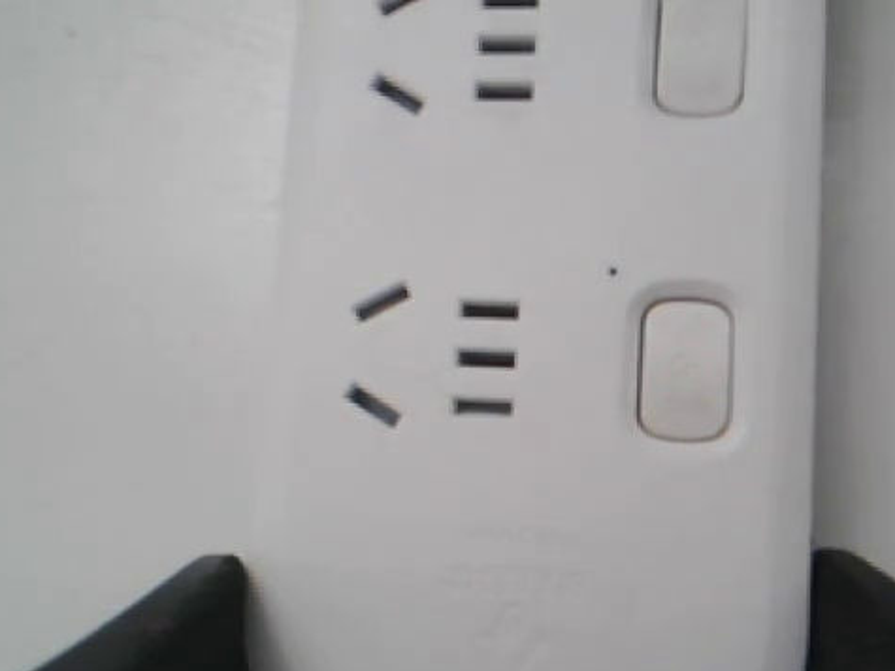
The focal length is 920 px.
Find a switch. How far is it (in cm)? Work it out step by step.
Location: (701, 32)
Opposite edges: (659, 55), (745, 59)
Span in the image = √((745 - 659)² + (59 - 55)²) = 86 px
True span ≈ 1.1 cm
Depth = focal length · true span / span in the image = 920 · 1.1 / 86 = 11.8 cm
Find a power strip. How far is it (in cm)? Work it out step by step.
Location: (530, 547)
Opposite edges: (273, 378), (812, 394)
Span in the image = √((812 - 273)² + (394 - 378)²) = 539 px
True span ≈ 6.8 cm
Depth = focal length · true span / span in the image = 920 · 6.8 / 539 = 11.6 cm
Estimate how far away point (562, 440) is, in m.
0.113
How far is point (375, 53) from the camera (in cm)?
12.5
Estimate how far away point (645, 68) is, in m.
0.120
